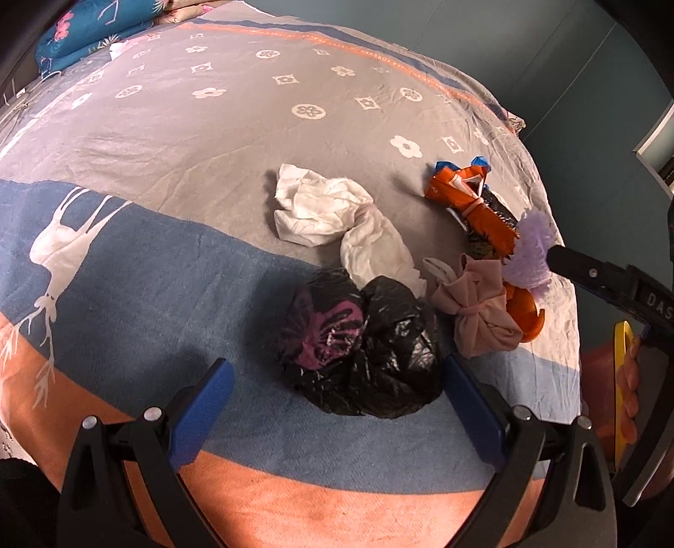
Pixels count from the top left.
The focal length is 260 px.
Guess how far the spot at x=266, y=496 is from the lens. Round it. Spell it out.

Ten centimetres

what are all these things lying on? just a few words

a patterned bed sheet

quick check: the spot at x=228, y=89 or the spot at x=334, y=373 closer to cam?

The spot at x=334, y=373

Which is closer to the camera if you compare the black bag at x=358, y=350 and the spot at x=330, y=245?

The black bag at x=358, y=350

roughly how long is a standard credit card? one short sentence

a standard credit card is about 8.5 cm long.

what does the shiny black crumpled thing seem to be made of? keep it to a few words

thin plastic

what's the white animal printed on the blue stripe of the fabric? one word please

deer

Pick the farther one: the spot at x=356, y=391 or the spot at x=501, y=138.

The spot at x=501, y=138

